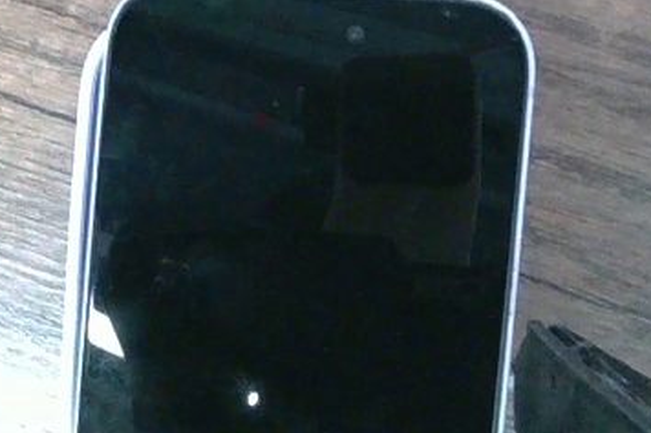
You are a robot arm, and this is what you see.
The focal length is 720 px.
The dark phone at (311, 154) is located 38 mm from the end effector's fingertips.
